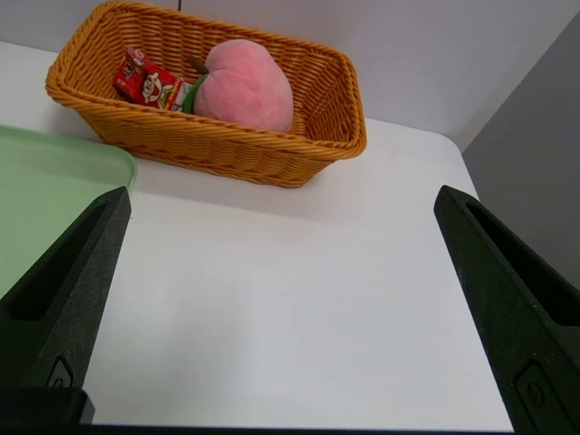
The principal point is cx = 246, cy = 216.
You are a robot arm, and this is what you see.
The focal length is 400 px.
**Question:** Give the small red snack packet's coordinates in the camera frame, in centimetres, with axes x right, y up, z backward.
**Answer:** (-9.5, 13.3, -41.2)

